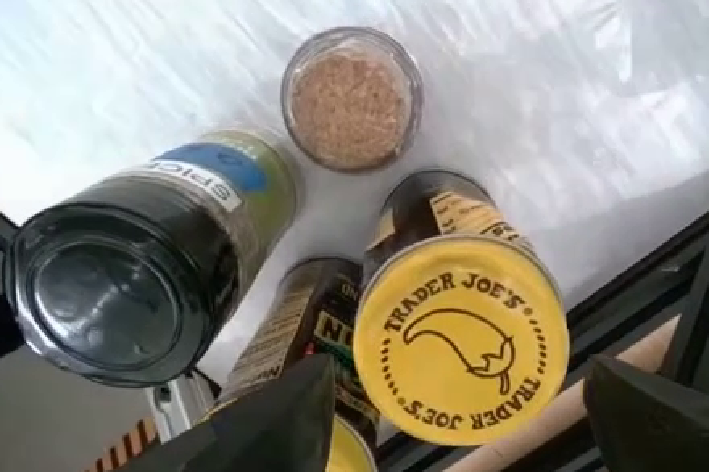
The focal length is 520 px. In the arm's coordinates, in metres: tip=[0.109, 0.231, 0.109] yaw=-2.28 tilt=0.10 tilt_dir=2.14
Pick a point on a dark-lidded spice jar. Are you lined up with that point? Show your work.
Dark-lidded spice jar: at (134, 261)
Going straight down, the gripper lands at: (466, 350)
Gap right in the picture: about -0.068 m
Gap up in the picture: about 0.022 m
Picture right, in the arm's axes = (cos(yaw), sin(yaw)) = (cos(-2.28), sin(-2.28)) = (-0.651, -0.759)
Picture up, in the arm's axes = (-sin(yaw), cos(yaw)) = (0.759, -0.651)
Move = gap right * picture right + gap up * picture up = -0.068 * (-0.651, -0.759) + 0.022 * (0.759, -0.651) = (0.061, 0.037) m
Target = tip + move = (0.109, 0.231) + (0.061, 0.037) = (0.170, 0.268) m
Length of the move = sqrt(0.061^2 + 0.037^2) = 0.071 m
Lined up (within 0.02 m)? 0.071 >= 0.02, so no
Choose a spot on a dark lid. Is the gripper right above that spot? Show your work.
Dark lid: at (102, 285)
Going straight down, the gripper lands at: (466, 350)
Gap right in the picture: about -0.075 m
Gap up in the picture: about 0.017 m
Picture right, in the arm's axes = (cos(yaw), sin(yaw)) = (cos(-2.28), sin(-2.28)) = (-0.651, -0.759)
Picture up, in the arm's axes = (-sin(yaw), cos(yaw)) = (0.759, -0.651)
Move = gap right * picture right + gap up * picture up = -0.075 * (-0.651, -0.759) + 0.017 * (0.759, -0.651) = (0.062, 0.046) m
Target = tip + move = (0.109, 0.231) + (0.062, 0.046) = (0.171, 0.277) m
Length of the move = sqrt(0.062^2 + 0.046^2) = 0.077 m
Lined up (within 0.02 m)? 0.077 >= 0.02, so no
